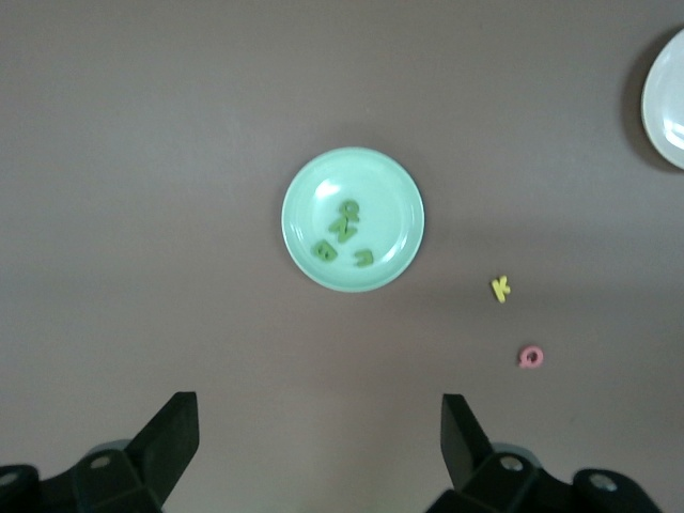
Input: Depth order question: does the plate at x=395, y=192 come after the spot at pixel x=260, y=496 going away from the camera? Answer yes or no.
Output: no
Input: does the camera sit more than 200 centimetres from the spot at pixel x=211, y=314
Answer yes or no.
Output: no
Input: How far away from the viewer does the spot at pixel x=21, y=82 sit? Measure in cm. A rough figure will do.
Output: about 59 centimetres
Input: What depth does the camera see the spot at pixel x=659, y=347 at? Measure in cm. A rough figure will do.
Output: about 63 centimetres
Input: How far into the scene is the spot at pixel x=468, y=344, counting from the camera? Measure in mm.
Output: about 635 millimetres
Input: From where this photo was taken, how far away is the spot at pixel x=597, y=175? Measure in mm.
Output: about 586 millimetres
